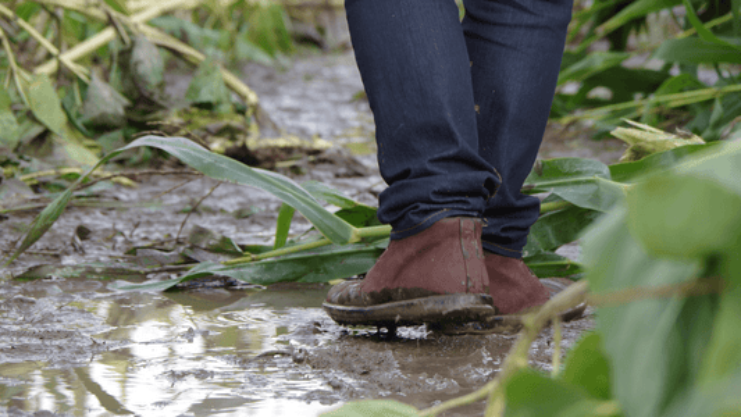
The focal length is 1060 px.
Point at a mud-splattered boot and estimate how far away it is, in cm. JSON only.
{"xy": [420, 281], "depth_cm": 157.8}
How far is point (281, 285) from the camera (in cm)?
200.1
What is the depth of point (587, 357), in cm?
86.5
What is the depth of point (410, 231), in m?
1.603
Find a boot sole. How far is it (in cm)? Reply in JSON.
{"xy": [416, 312], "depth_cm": 156.9}
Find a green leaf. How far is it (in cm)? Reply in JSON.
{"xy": [284, 268], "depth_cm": 193.1}
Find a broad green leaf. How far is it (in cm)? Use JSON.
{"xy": [217, 173], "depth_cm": 172.1}
